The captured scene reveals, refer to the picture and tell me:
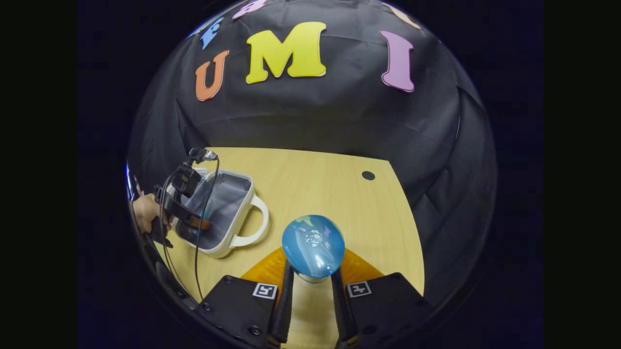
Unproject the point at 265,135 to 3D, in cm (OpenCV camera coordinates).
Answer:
(-20.5, -29.6, 72.3)

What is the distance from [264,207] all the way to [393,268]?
39.7cm

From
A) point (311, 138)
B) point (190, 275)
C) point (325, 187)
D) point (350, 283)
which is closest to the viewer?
point (350, 283)

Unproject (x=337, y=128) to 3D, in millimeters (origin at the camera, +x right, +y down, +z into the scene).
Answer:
(131, -292, 626)

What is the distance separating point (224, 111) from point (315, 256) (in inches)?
34.23

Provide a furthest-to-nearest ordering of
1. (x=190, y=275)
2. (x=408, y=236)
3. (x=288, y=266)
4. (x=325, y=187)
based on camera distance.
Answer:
(x=325, y=187) > (x=408, y=236) > (x=190, y=275) > (x=288, y=266)

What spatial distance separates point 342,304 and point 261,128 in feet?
2.58

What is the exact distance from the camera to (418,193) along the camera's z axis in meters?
0.87

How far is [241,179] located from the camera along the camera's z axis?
0.48 meters

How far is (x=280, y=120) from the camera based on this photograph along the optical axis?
25.32 inches

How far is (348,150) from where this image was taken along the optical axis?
0.71 m

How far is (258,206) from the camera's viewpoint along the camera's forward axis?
0.42 m

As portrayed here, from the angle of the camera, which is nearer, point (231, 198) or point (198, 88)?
point (231, 198)

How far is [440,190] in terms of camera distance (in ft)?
2.41

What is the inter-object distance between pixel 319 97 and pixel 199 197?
1.987 feet

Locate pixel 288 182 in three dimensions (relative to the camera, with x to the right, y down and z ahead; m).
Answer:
(-0.064, -0.027, 0.563)

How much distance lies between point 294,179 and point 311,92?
1.283 feet

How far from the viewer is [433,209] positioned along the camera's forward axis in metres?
0.80

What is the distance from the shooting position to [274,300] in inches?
2.42

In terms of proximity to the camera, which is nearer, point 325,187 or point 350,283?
point 350,283

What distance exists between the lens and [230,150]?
0.76m

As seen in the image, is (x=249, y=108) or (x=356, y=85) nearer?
(x=356, y=85)

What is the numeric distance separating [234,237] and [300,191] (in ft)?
0.89
